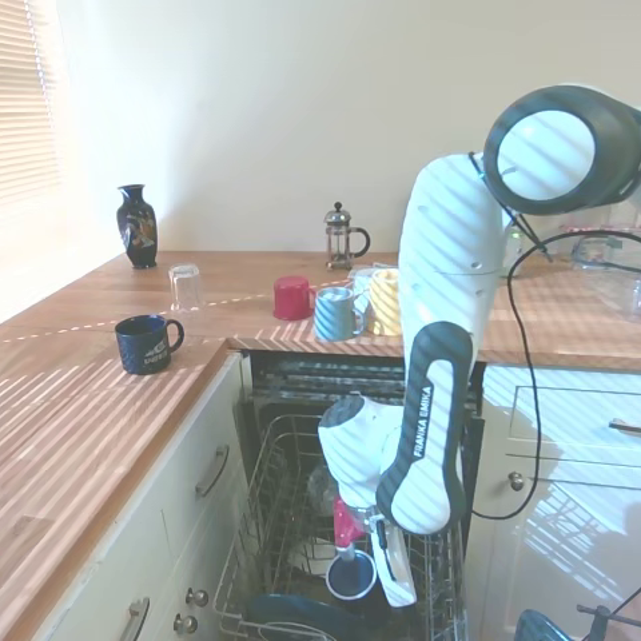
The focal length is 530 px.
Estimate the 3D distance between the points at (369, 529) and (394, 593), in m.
0.082
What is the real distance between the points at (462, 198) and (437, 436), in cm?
25.3
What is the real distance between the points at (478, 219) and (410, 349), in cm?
15.3
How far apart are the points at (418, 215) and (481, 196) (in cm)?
6.5
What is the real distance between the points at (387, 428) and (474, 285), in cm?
22.9
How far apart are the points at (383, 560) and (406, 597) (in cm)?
6.6
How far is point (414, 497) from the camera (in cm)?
59.2
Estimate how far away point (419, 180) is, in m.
0.578
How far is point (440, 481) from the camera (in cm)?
58.5
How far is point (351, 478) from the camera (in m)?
0.702
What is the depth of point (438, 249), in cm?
55.9
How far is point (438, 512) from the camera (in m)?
0.590
